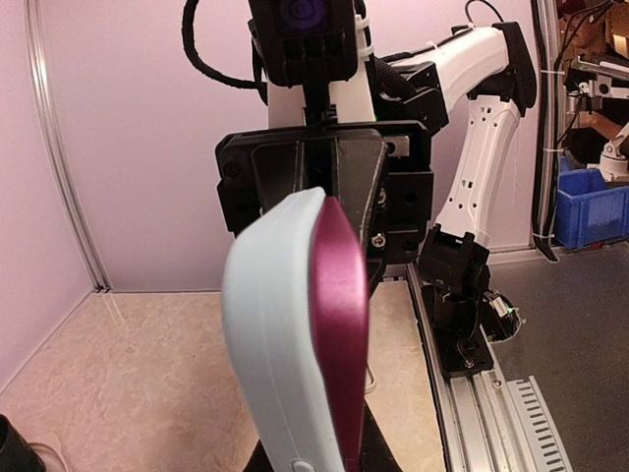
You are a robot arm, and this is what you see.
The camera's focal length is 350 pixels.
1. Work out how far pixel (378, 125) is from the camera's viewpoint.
15.2 cm
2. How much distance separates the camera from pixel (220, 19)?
50.8 cm
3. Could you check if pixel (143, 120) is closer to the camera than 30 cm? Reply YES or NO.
NO
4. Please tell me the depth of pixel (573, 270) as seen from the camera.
52.1 cm
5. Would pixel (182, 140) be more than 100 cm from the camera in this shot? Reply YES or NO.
NO
